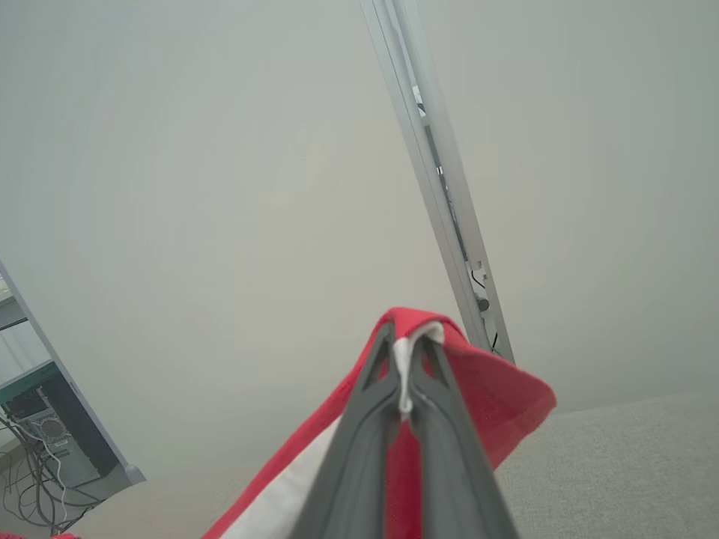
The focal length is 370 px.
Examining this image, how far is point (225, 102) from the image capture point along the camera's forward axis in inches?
26.21

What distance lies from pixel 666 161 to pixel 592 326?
273 mm

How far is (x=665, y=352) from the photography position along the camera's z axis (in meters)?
0.555

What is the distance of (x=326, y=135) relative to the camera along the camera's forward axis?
2.076ft

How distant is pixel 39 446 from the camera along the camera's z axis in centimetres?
146.1

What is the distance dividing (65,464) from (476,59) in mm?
1943

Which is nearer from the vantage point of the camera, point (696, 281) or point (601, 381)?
point (696, 281)

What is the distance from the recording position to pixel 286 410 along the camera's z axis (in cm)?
79.9

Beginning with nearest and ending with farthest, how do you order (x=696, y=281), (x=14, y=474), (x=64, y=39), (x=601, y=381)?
(x=696, y=281) < (x=601, y=381) < (x=64, y=39) < (x=14, y=474)

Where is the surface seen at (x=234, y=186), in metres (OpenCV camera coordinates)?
(-0.221, -0.146, 0.701)

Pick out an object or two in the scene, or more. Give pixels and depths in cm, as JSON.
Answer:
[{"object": "computer", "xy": [36, 427], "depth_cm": 144.7}]

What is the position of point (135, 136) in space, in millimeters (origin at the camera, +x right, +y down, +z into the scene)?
(-399, -237, 725)

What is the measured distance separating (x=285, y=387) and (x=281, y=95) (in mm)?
550

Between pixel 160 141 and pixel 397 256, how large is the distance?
469mm

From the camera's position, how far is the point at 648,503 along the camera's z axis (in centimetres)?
23.9

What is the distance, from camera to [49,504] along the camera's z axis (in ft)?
4.690

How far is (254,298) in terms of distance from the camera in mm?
749

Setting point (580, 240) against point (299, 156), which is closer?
point (580, 240)
